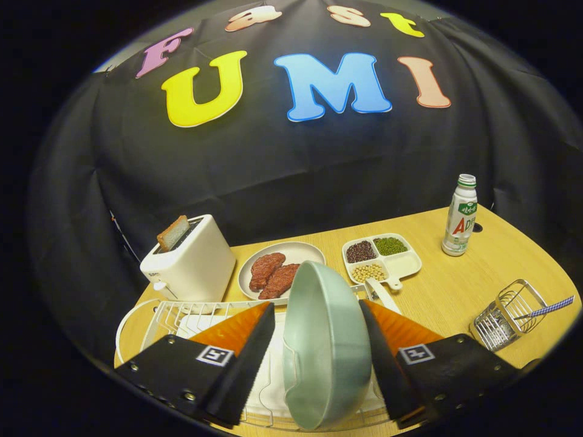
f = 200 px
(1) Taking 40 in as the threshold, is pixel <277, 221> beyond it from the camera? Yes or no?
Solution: No
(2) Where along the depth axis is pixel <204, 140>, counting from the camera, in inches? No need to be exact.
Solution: About 22 in
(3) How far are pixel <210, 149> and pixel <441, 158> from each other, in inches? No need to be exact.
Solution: About 33 in
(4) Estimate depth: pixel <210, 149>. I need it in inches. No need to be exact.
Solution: About 23 in
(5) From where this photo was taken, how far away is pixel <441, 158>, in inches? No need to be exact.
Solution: About 23 in
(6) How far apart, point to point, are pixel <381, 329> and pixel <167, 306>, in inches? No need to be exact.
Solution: About 17 in
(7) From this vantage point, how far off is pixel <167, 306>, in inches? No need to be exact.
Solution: About 13 in
